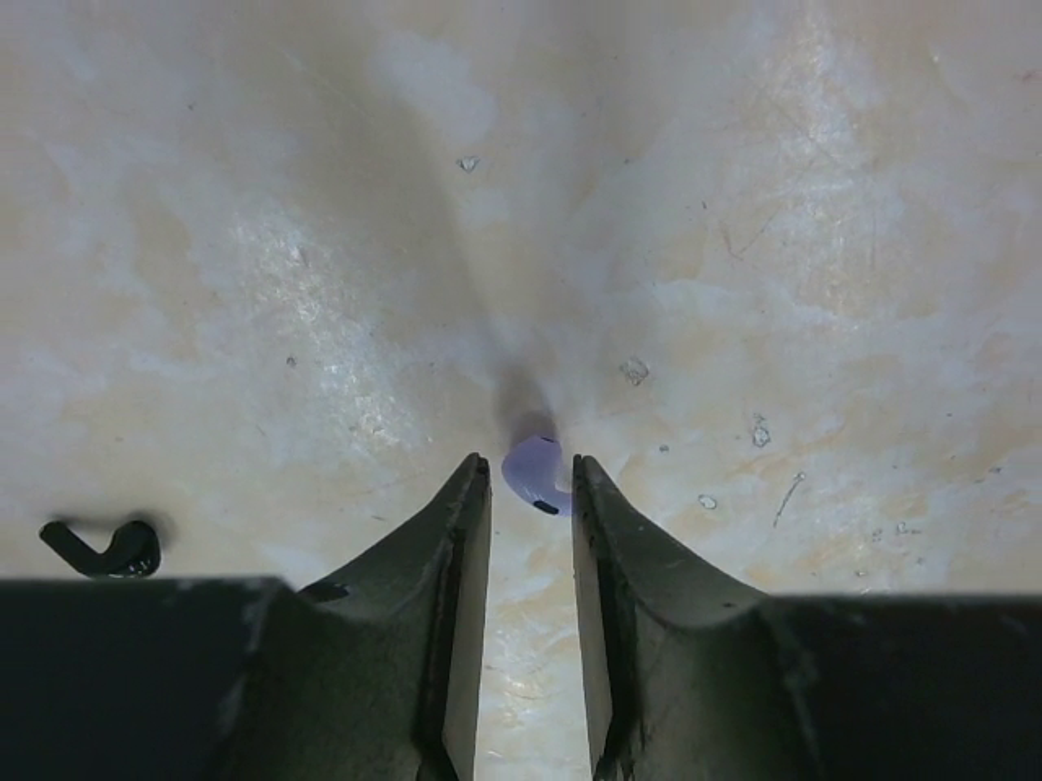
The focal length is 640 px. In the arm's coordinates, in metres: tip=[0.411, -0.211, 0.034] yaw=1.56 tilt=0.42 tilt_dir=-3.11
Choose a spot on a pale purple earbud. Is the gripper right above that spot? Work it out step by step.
Pale purple earbud: at (533, 459)
Spot straight below the gripper: (535, 443)
Error right in the picture ≈ 0.000 m
Error up in the picture ≈ -0.004 m
Picture right, in the arm's axes = (cos(yaw), sin(yaw)) = (cos(1.56), sin(1.56)) = (0.011, 1.000)
Picture up, in the arm's axes = (-sin(yaw), cos(yaw)) = (-1.000, 0.011)
Move = error right * picture right + error up * picture up = 0.000 * (0.011, 1.000) + (-0.004) * (-1.000, 0.011) = (0.004, 0.000) m
New position = tip + move = (0.411, -0.211) + (0.004, 0.000) = (0.415, -0.211) m
Distance to move = sqrt(0.004^2 + 0.000^2) = 0.004 m
Lined up (within 0.02 m)? 0.004 < 0.02, so yes
